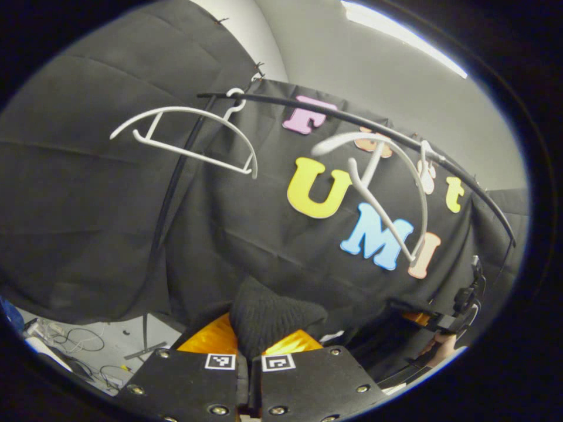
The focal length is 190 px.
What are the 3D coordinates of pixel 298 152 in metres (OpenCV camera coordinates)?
(0.110, -0.395, 1.077)

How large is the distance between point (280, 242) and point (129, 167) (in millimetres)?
814

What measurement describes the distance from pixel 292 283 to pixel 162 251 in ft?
2.43

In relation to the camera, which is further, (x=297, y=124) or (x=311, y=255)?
(x=297, y=124)

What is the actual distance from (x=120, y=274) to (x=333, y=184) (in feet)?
4.17

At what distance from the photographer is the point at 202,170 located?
1.00 metres

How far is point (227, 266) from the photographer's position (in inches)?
35.21

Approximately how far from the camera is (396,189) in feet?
3.06

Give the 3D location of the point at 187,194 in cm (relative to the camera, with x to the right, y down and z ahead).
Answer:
(-53.2, -11.2, 97.2)

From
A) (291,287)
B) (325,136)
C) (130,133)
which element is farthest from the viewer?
(325,136)

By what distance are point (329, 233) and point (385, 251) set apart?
333mm

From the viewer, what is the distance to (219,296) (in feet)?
2.85

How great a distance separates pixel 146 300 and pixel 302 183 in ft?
4.02

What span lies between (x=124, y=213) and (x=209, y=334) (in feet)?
2.83

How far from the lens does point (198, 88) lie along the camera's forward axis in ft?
2.53

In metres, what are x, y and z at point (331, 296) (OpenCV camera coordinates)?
(0.260, 0.460, 0.801)

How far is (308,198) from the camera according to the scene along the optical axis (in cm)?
98.0

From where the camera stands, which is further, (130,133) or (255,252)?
(255,252)

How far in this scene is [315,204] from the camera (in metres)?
0.97

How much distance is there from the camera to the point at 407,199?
913mm

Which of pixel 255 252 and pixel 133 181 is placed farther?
pixel 255 252

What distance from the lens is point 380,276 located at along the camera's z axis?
813mm

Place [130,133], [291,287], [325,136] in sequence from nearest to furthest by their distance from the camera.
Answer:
[130,133]
[291,287]
[325,136]
